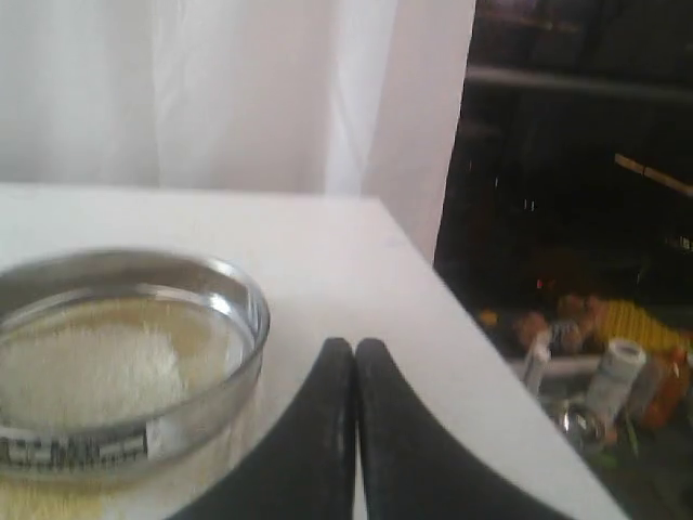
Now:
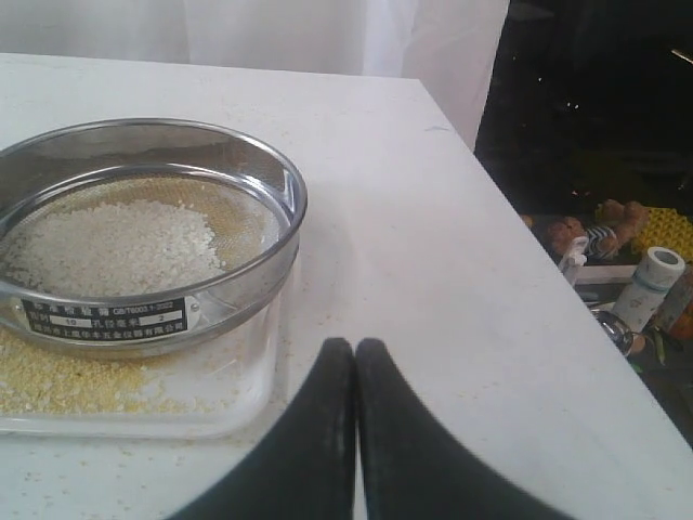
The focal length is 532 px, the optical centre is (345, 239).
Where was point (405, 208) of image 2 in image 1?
[365, 318]
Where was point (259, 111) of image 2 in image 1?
[225, 229]
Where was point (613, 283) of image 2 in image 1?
[580, 375]
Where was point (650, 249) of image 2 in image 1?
[611, 343]
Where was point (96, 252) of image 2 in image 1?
[59, 379]
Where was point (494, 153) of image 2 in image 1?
[456, 253]
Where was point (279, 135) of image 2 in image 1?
[244, 252]
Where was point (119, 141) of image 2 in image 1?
[87, 267]
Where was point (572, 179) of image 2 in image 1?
[532, 276]
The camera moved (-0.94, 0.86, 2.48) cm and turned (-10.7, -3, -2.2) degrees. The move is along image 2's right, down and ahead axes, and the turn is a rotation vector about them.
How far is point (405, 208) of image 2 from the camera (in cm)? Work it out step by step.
Match in image 1: (365, 318)
Lens distortion: small
Without the rotation = (365, 318) rotated by (10.7, 3, 2.2) degrees = (392, 219)
Disparity in x = 392 − 405 = -13 px
Pixels from centre = 392 − 345 = 47 px
Depth = (focal length × move right − pixels from centre × move ahead) / disparity = (532 × (-0.94) − 47 × 2.48) / (-13) = (-500.08 − 116.56) / (-13) = -616.64 / (-13) = 47.4 cm
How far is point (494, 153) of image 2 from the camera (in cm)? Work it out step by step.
Match in image 1: (456, 253)
Lens distortion: small
Without the rotation = (456, 253) rotated by (10.7, 3, 2.2) degrees = (488, 157)
Disparity in x = 488 − 494 = -6 px, too small to triangulate
Depth by eye ≈ 178.8 cm
